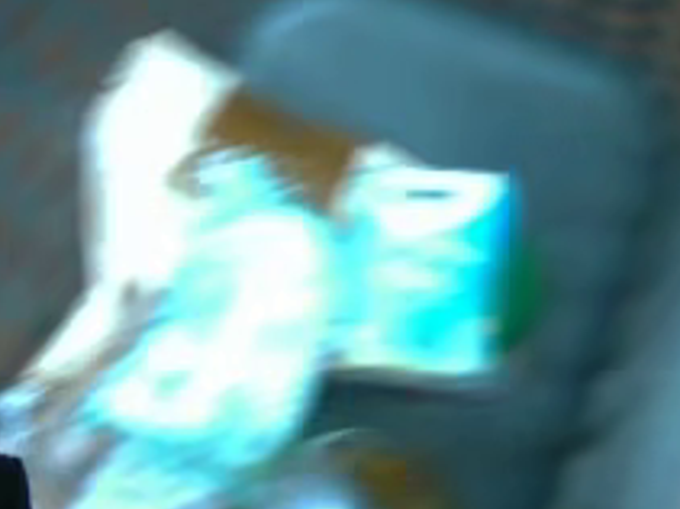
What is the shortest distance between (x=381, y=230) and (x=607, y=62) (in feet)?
0.588

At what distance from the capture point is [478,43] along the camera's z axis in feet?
1.699

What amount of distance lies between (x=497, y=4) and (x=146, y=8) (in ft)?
0.535

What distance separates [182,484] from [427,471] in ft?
0.329

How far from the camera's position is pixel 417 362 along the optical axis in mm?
365

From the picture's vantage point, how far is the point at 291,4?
540mm

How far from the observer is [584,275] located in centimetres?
47.1

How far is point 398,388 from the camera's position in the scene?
18.68 inches

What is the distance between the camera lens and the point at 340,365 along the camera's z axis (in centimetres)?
48.0

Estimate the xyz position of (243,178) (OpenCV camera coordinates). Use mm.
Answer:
(-40, -33, 461)

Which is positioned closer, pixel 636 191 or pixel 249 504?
pixel 249 504

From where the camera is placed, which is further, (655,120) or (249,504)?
(655,120)

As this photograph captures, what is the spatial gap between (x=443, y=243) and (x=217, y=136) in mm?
141

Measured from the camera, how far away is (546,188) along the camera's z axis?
48.8cm

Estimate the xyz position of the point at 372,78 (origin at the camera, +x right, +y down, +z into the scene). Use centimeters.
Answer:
(1.7, -8.9, 52.7)

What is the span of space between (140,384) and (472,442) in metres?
0.140

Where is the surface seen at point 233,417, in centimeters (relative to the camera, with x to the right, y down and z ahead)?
(-4.0, 6.3, 43.9)

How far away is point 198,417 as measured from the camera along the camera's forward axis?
0.436 m

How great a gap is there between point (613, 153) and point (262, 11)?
19.1 centimetres

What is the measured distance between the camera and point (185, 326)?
44.0cm
